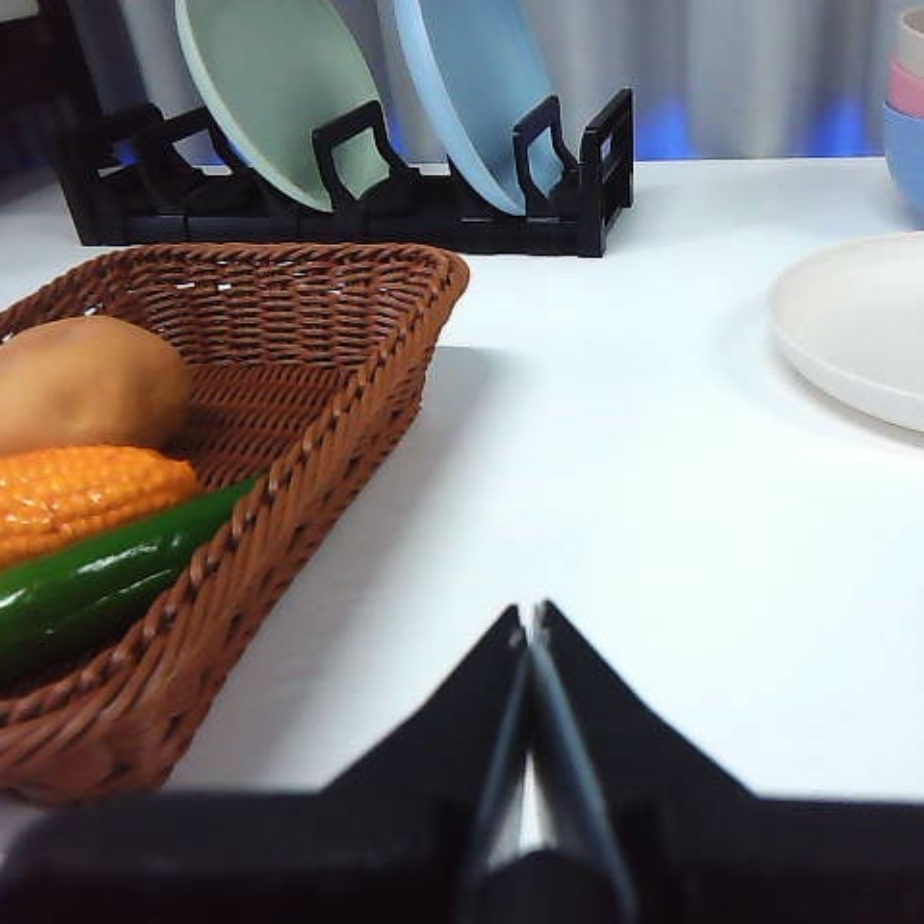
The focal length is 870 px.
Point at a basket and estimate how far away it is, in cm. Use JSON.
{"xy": [305, 341], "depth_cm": 41.3}
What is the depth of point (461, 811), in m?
0.07
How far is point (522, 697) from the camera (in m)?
0.11
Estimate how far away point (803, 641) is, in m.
0.27
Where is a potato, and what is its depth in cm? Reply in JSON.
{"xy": [95, 380], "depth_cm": 30.6}
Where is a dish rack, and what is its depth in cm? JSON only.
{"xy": [133, 191], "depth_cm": 64.4}
